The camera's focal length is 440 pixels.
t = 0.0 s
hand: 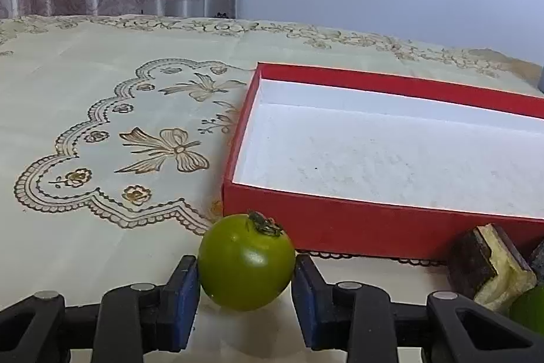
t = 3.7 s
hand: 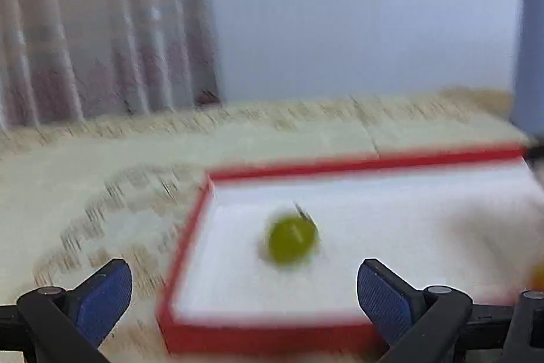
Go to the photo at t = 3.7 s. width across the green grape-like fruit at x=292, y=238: 4 centimetres.
